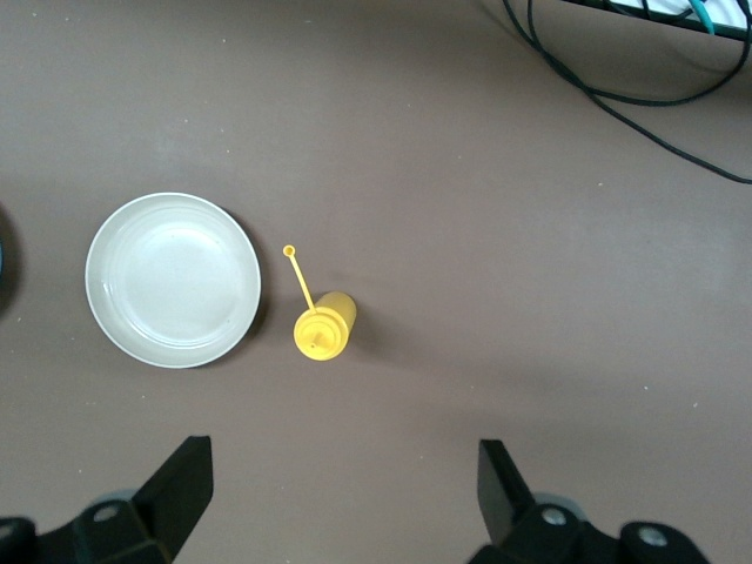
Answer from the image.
Q: How far away along the pointing direction is the yellow squeeze bottle from the gripper fingertips (cm)? Format: JSON
A: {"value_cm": 23.0}
Q: Compute the lateral displacement of the yellow squeeze bottle from the center of the fingertips. Report lengths in cm. Format: JSON Use signs: + is right.
A: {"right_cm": -3.6}
Q: up or down in the picture so the gripper points at the plate @ <173, 275>
Format: JSON
A: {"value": "up"}
Q: how far do the fingers have to go forward to get to the plate @ <173, 275>
Report lengths in cm. Format: JSON
A: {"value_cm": 37.0}
Q: Lateral offset, tool tip to the plate @ <173, 275> (cm)? Format: JSON Positive means right.
A: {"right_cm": -22.4}
